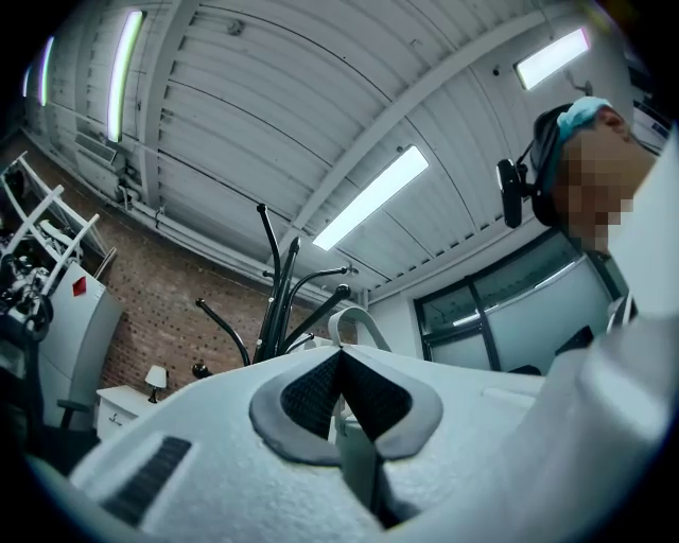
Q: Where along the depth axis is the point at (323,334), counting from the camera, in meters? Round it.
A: 2.5
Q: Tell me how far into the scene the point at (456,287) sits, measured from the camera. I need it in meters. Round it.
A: 2.2
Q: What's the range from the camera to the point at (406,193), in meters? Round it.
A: 1.5
